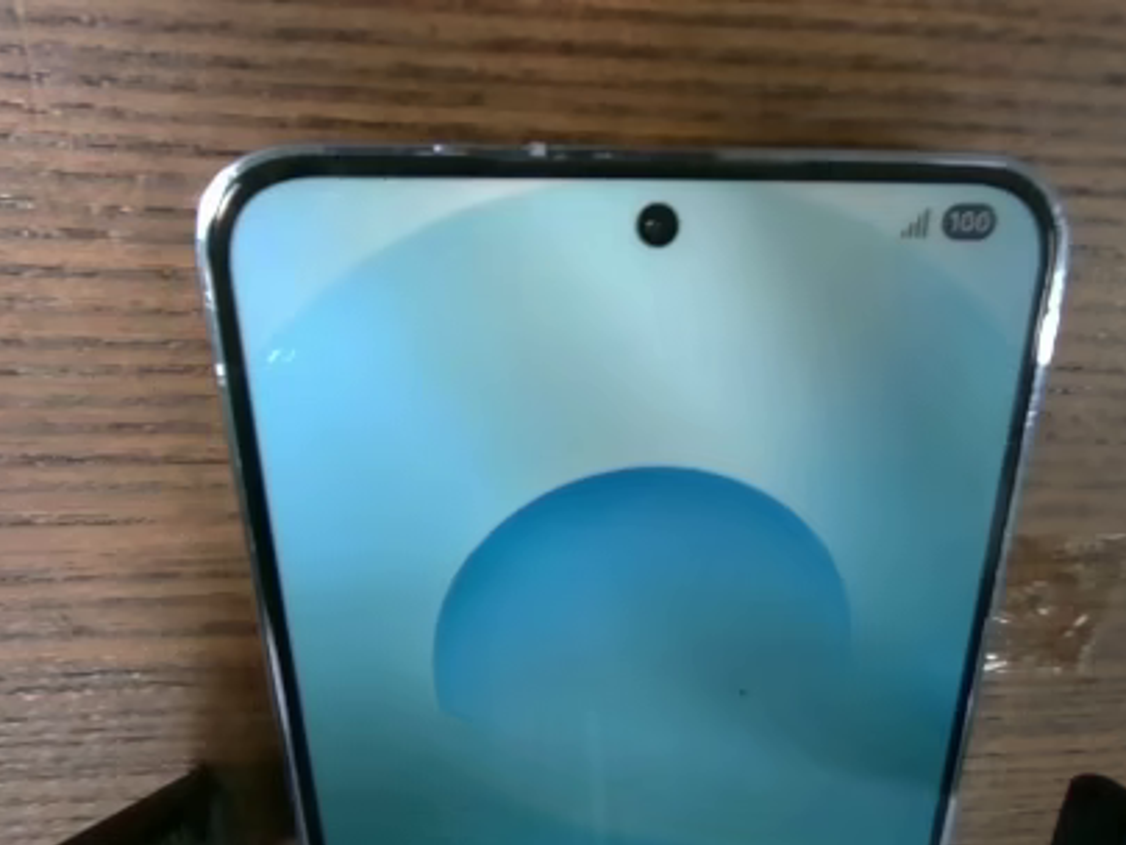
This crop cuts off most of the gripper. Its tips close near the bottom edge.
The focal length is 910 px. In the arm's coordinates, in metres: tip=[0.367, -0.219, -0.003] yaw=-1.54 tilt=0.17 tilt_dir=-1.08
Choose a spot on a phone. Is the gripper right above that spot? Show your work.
Phone: pixel (629, 384)
Going straight down, the gripper lands at: (643, 822)
Error right in the picture ≈ -0.002 m
Error up in the picture ≈ 0.048 m
Picture right, in the arm's axes = (cos(yaw), sin(yaw)) = (cos(-1.54), sin(-1.54)) = (0.031, -1.000)
Picture up, in the arm's axes = (-sin(yaw), cos(yaw)) = (1.000, 0.031)
Move = error right × picture right + error up × picture up = -0.002 × (0.031, -1.000) + 0.048 × (1.000, 0.031) = (0.048, 0.003) m
Target = tip + move = (0.367, -0.219) + (0.048, 0.003) = (0.415, -0.216) m
Length of the move = √(0.048² + 0.003²) = 0.048 m
Lined up (within 0.02 m)? 0.048 ≥ 0.02, so no
